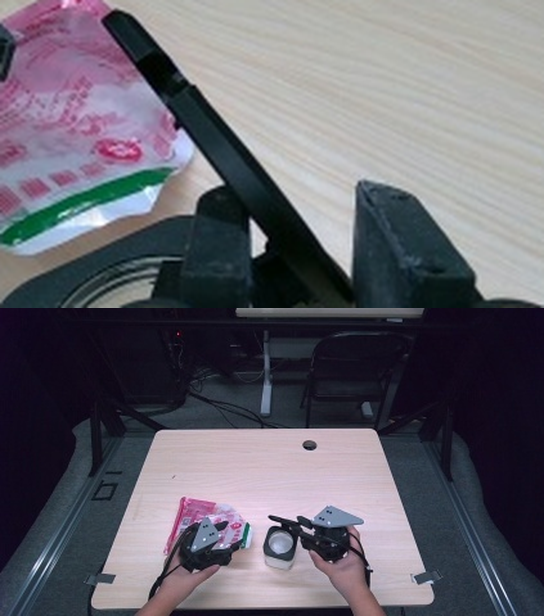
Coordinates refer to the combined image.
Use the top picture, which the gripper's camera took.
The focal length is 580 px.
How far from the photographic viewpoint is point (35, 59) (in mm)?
318

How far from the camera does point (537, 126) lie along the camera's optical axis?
13.13 inches

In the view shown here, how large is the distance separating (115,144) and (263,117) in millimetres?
97

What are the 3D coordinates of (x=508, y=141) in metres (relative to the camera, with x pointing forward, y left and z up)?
(0.323, -0.130, 0.006)

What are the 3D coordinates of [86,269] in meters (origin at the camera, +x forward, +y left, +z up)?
(0.161, 0.053, -0.033)

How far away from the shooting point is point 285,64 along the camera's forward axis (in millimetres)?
379

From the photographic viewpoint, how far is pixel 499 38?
0.40 meters

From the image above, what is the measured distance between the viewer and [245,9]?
43.3 centimetres

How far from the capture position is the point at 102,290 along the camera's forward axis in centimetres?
16.1

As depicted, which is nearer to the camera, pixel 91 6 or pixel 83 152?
pixel 83 152

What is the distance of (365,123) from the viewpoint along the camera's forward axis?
1.100ft

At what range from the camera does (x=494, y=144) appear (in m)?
0.32

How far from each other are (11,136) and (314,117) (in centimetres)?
16.4

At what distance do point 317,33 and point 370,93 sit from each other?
76mm

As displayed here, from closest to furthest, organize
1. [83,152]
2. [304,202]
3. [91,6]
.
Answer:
[83,152] → [304,202] → [91,6]

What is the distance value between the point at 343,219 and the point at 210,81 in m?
0.14

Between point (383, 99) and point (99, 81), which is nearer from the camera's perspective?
point (99, 81)

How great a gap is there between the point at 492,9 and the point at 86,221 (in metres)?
0.34

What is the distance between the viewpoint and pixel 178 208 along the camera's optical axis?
0.29m

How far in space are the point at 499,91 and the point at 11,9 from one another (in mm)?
352

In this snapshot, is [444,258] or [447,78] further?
[447,78]

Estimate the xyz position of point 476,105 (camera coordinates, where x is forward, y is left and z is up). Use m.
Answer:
(0.347, -0.121, 0.029)

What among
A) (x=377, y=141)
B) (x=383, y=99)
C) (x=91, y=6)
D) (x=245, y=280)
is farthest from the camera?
(x=91, y=6)
